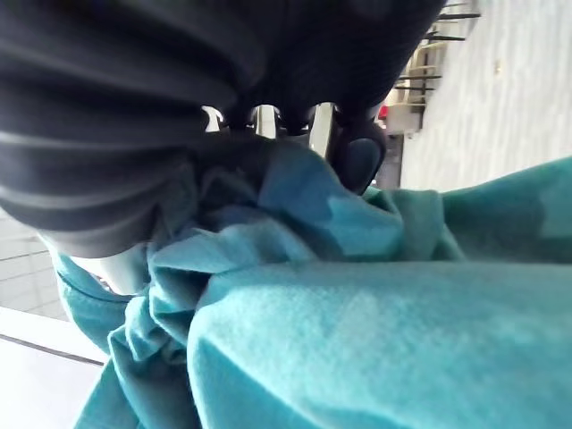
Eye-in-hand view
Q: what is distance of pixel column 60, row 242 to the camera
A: about 67 mm
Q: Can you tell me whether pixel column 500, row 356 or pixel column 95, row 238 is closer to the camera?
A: pixel column 500, row 356
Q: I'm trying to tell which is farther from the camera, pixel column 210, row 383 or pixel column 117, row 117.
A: pixel column 210, row 383
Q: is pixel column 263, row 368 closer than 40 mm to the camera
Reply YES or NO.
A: NO
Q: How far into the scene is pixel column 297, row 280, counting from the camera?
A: about 68 mm
